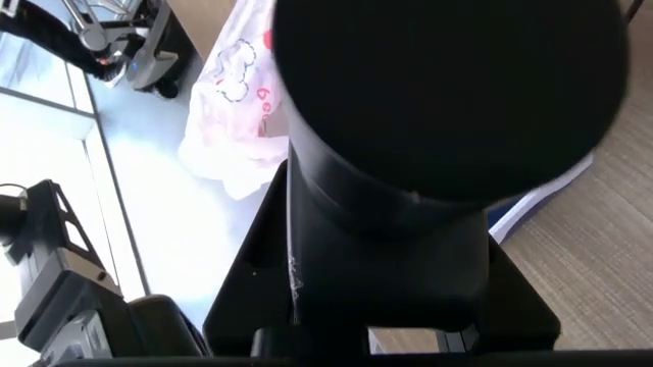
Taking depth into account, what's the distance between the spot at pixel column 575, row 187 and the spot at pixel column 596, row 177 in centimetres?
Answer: 1.2
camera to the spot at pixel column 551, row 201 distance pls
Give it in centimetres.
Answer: 23.1
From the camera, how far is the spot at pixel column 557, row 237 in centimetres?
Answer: 22.6
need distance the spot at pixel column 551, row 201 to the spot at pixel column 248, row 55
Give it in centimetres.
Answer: 31.4
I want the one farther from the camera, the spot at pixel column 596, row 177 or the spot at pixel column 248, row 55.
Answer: spot at pixel column 248, row 55
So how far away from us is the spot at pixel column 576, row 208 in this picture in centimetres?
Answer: 22.2
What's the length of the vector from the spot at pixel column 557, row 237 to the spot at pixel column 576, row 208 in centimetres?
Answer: 2.3
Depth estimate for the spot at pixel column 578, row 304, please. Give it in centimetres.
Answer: 21.4
